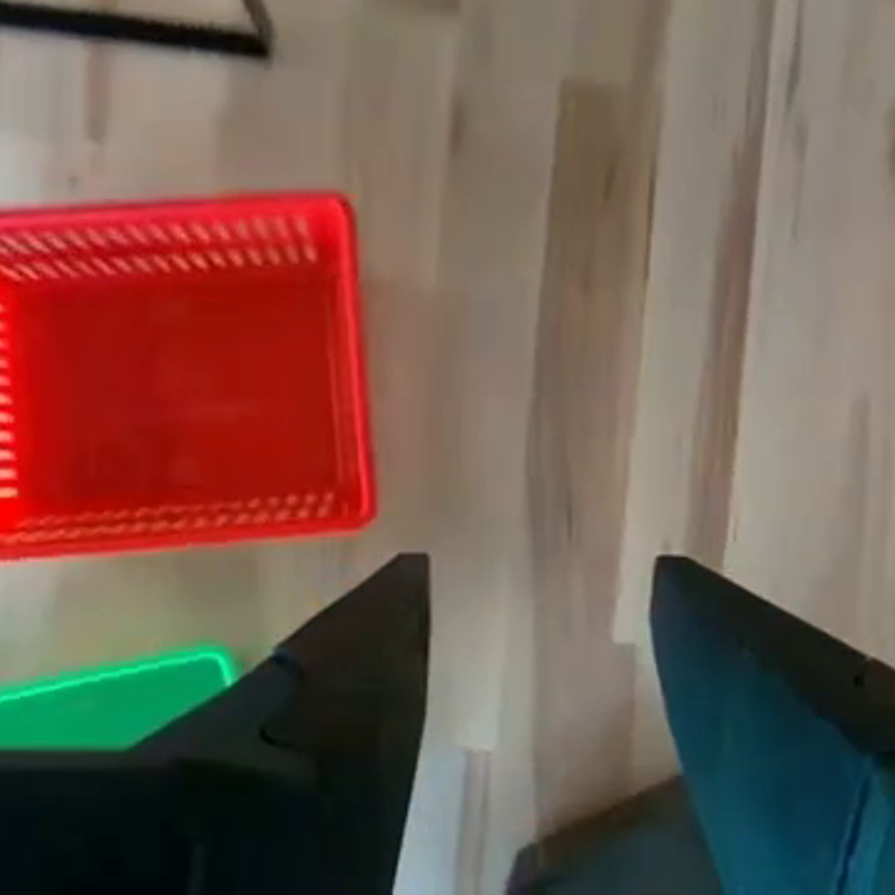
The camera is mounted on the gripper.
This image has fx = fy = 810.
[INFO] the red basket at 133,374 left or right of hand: left
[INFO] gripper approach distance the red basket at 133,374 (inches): 8.3
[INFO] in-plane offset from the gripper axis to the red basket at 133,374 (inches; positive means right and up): -5.8, -0.9
